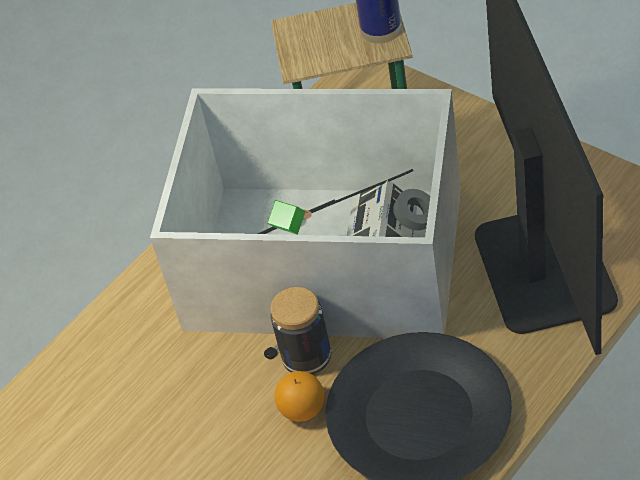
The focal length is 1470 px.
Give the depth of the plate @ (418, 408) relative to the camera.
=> 209 cm
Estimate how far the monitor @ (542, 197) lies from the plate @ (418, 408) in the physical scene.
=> 35 cm
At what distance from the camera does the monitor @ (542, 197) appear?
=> 206 cm
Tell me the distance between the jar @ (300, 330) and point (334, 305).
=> 9 cm
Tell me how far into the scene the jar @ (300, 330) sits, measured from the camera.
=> 207 cm
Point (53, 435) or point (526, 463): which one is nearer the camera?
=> point (53, 435)
